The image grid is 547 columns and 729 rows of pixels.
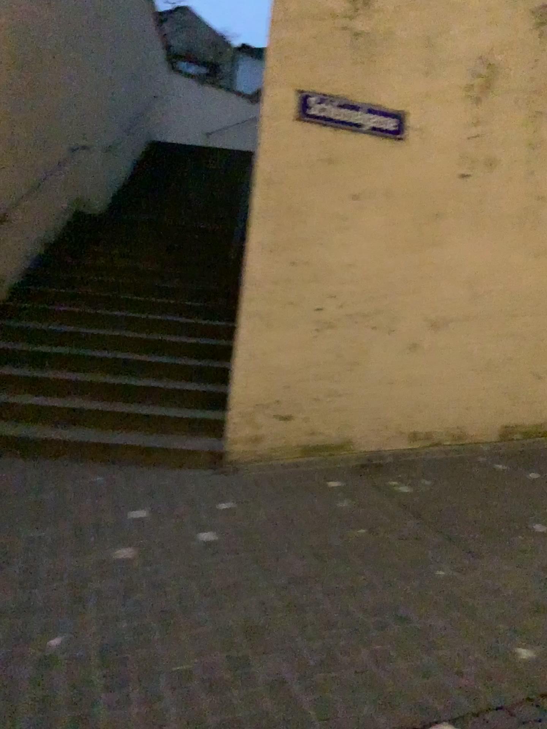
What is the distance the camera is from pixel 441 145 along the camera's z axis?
475cm

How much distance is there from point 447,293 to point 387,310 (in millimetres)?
527

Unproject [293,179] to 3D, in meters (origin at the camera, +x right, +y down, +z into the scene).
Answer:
(0.16, -1.32, 4.53)

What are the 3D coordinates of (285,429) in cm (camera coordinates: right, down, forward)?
(9, 56, 462)

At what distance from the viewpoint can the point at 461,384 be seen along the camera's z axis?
4.94 m

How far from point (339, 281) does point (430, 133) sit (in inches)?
53.5

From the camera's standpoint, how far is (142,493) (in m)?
3.85

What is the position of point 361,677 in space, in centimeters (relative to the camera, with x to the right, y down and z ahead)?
(33, 119, 224)

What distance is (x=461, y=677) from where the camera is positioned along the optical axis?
225 centimetres

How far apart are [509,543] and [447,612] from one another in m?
0.85

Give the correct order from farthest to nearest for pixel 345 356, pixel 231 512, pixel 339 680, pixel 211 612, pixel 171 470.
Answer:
pixel 345 356
pixel 171 470
pixel 231 512
pixel 211 612
pixel 339 680

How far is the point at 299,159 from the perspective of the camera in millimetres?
4543

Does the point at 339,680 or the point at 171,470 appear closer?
the point at 339,680

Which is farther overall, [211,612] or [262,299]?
[262,299]

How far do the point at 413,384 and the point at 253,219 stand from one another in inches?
71.0

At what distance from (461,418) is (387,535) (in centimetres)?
184

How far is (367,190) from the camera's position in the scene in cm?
470

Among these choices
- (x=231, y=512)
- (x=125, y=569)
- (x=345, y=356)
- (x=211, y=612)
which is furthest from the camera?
(x=345, y=356)

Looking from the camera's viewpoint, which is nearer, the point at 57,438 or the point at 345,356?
the point at 57,438

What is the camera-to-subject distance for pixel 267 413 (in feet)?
15.1

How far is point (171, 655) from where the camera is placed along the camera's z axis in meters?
2.31

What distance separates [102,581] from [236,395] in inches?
77.4

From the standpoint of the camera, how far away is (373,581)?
2938 mm
